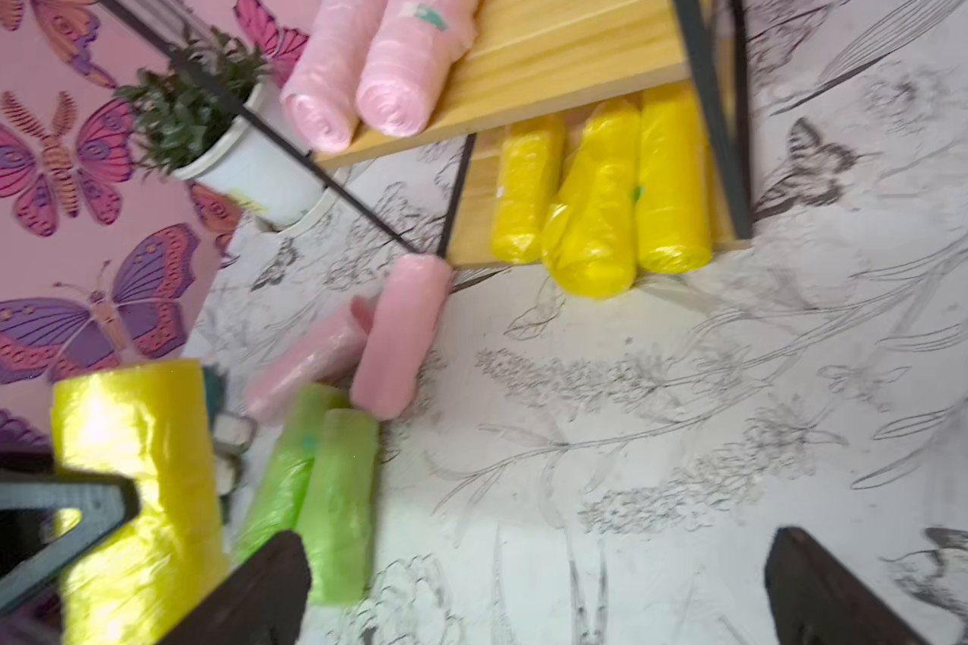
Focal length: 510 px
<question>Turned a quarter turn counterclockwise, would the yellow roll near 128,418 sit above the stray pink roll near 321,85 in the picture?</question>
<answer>no</answer>
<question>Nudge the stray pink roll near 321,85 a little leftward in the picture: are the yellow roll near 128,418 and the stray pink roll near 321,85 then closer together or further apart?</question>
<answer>closer together</answer>
